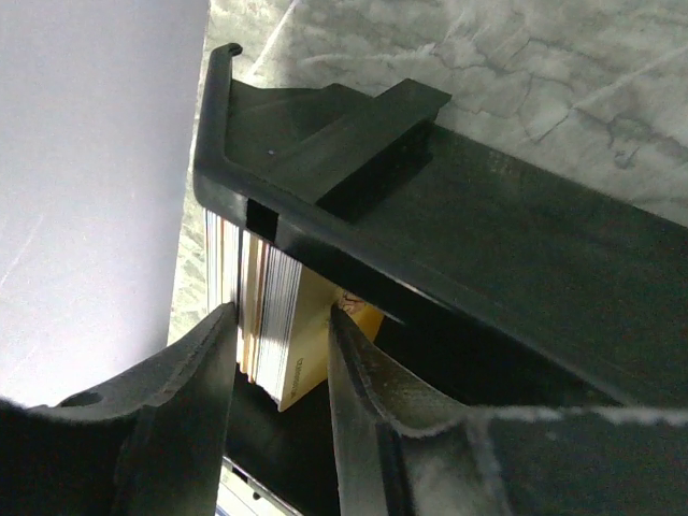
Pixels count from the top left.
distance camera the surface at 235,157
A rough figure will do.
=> ~9 cm
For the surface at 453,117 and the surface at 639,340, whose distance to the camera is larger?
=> The surface at 453,117
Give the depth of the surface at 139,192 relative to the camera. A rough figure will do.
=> ~24 cm
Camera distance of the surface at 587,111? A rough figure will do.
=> ~12 cm
